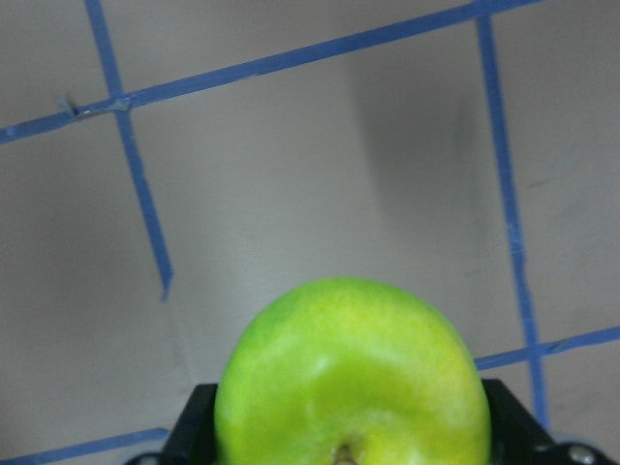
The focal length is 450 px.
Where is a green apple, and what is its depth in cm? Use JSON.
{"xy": [350, 372], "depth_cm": 12.1}
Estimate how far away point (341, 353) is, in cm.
12.3
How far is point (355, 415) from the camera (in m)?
0.12
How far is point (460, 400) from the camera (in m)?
0.12
